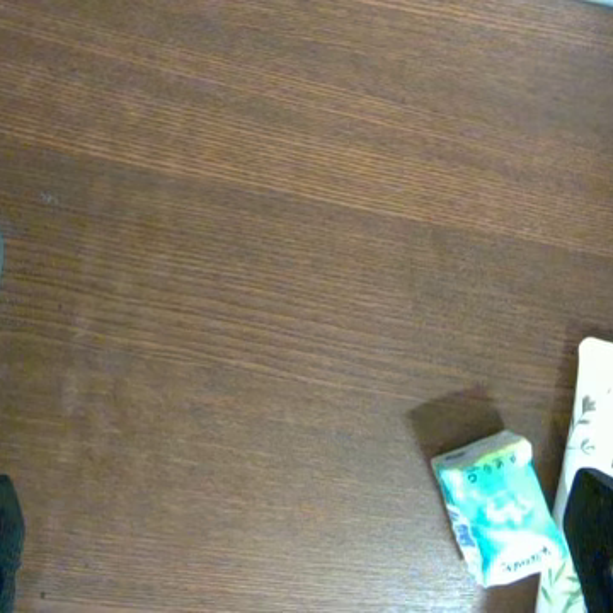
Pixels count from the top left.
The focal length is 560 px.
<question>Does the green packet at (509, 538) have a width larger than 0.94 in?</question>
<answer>yes</answer>
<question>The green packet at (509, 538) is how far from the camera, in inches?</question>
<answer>12 in</answer>
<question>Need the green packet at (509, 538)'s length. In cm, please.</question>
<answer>7 cm</answer>
